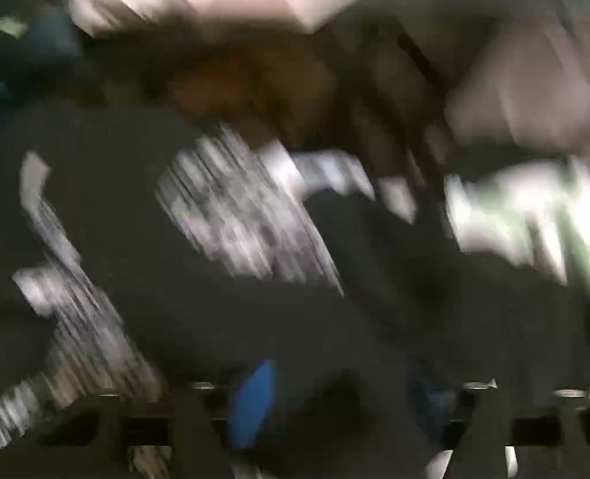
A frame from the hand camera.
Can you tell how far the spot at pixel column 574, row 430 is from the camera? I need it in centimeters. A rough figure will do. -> About 6 cm.
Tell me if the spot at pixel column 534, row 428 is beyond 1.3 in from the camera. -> yes
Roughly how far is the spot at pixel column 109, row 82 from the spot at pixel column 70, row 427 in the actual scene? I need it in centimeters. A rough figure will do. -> roughly 44 cm
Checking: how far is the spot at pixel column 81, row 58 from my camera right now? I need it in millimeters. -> The camera is 461 mm from the spot at pixel column 81, row 58.
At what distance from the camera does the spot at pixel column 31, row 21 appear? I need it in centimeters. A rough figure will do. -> Estimated at 44 cm.
